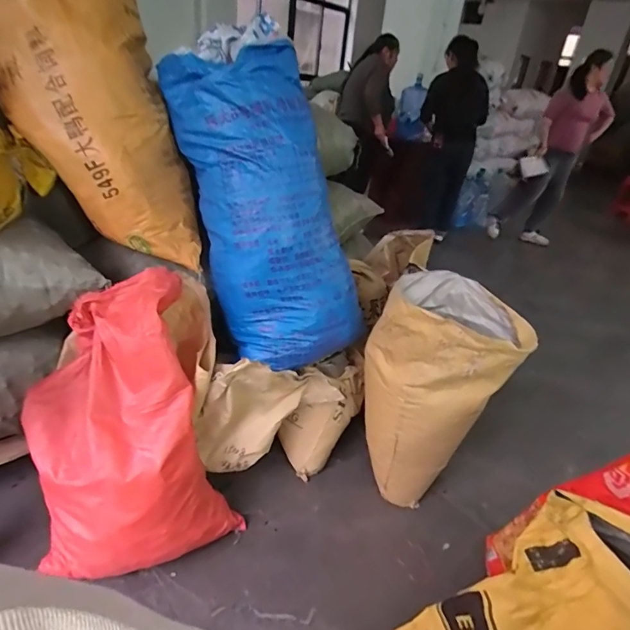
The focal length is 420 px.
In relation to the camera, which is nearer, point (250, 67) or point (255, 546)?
point (250, 67)

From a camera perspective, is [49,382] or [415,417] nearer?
[49,382]

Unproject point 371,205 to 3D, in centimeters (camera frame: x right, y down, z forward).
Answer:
(26.5, -51.1, 197.9)

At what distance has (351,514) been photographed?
1268 mm

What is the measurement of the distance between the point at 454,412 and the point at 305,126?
0.870 meters

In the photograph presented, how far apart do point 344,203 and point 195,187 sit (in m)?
0.843

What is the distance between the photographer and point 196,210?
1.221 m

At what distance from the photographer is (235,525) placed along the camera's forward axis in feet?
3.876

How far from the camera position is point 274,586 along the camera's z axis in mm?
1069

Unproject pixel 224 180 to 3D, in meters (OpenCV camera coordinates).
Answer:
(-0.227, -0.336, 1.059)

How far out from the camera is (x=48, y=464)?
3.097 feet

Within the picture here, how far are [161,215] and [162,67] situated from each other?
0.351 meters

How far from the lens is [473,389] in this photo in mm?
1141

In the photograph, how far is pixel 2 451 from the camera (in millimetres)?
1188

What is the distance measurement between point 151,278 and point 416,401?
0.768m

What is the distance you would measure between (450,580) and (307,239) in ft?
3.277

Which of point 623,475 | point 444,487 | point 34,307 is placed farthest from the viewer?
point 444,487

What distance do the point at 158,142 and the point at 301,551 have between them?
1.162 m

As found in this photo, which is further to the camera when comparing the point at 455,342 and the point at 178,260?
the point at 178,260

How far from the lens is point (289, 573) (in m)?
1.098

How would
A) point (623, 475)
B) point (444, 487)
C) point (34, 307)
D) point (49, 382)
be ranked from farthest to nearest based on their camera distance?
point (444, 487) → point (34, 307) → point (49, 382) → point (623, 475)

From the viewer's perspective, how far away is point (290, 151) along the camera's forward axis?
3.513 feet

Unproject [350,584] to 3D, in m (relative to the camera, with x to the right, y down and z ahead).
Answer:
(0.094, 0.712, 1.121)
